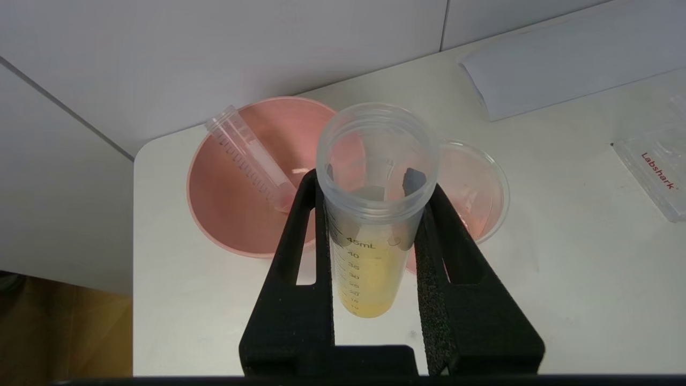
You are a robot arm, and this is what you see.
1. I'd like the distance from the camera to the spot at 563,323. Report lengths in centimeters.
approx. 27.9 cm
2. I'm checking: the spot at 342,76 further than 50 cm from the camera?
no
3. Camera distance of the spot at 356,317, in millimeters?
approx. 303 mm
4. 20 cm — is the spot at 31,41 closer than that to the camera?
no
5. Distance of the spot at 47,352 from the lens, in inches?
approx. 43.8 in
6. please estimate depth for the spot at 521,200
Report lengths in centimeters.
approx. 32.6 cm
